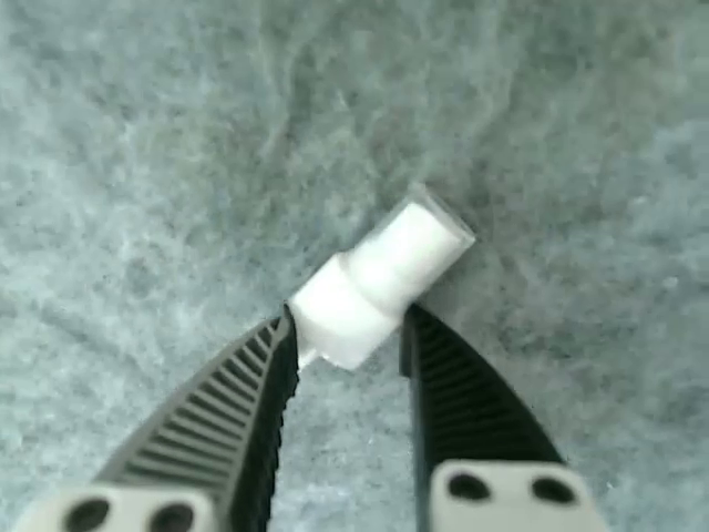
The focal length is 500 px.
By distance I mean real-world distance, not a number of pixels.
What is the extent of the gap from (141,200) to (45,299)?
1.41 inches

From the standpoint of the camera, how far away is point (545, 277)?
0.120 m

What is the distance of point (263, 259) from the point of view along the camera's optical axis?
0.374 ft

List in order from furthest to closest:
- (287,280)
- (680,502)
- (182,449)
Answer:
(680,502) → (287,280) → (182,449)

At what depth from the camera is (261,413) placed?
0.094 meters

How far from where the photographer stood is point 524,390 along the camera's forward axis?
0.139 m

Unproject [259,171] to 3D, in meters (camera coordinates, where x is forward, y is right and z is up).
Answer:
(0.104, -0.017, 0.019)

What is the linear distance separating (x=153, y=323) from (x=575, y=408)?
0.115 m

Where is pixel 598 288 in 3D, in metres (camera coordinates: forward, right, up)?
(0.123, 0.062, -0.006)

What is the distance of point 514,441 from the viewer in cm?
8.5

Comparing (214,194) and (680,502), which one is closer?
(214,194)

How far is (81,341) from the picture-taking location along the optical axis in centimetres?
12.2

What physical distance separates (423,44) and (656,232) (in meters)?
0.069

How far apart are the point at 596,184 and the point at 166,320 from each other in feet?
0.337

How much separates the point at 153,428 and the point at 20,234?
54 mm

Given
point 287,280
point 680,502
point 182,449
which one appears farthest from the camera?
point 680,502

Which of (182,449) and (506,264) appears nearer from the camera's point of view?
(182,449)

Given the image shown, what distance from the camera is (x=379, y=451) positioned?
145 mm

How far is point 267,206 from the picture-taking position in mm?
108

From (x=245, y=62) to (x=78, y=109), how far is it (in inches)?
1.30

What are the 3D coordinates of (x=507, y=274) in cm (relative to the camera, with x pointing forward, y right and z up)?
(12.0, 3.9, -0.3)

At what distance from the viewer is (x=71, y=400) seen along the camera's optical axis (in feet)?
0.431
